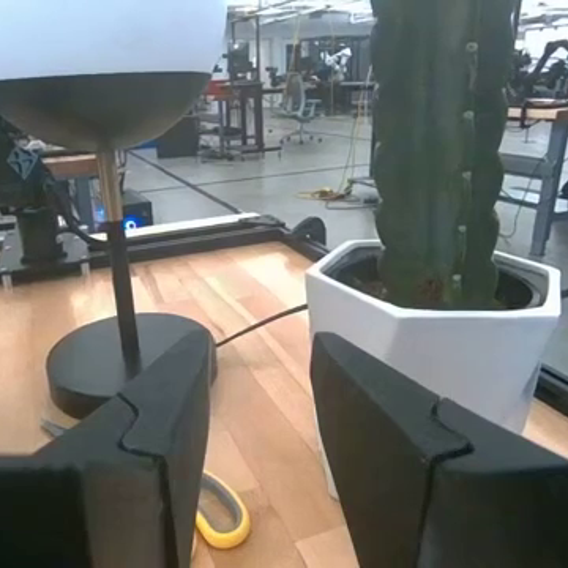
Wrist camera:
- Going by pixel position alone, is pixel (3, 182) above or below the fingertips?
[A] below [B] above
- B
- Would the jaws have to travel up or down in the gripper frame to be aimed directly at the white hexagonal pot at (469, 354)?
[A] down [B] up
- A
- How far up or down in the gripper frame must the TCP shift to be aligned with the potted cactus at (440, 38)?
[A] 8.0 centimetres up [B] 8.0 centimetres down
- A
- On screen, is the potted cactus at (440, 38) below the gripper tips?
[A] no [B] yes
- A
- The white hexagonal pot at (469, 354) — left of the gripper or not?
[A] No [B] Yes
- A
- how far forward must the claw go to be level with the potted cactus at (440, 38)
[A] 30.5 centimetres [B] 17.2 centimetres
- B
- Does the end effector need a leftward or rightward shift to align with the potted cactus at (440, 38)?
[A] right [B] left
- A
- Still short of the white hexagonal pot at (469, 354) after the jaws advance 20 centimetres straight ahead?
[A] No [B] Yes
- A
